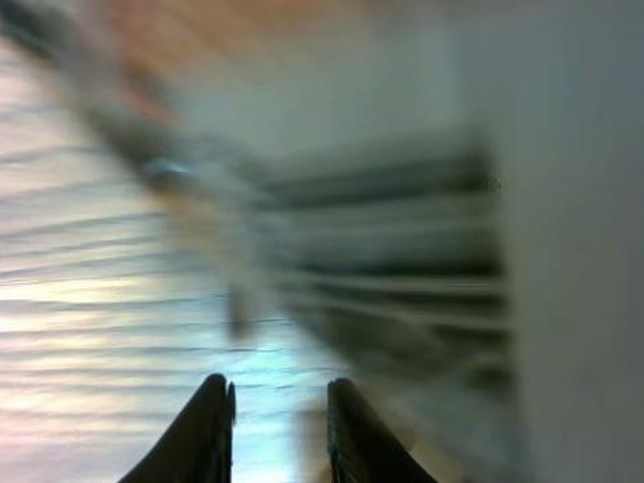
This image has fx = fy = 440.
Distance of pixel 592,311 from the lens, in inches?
4.2 inches
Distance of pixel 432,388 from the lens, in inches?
4.5 inches
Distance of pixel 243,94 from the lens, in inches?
3.3 inches
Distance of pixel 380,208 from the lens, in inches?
3.7 inches
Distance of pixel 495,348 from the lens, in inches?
4.3 inches
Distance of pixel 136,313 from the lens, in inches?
4.1 inches
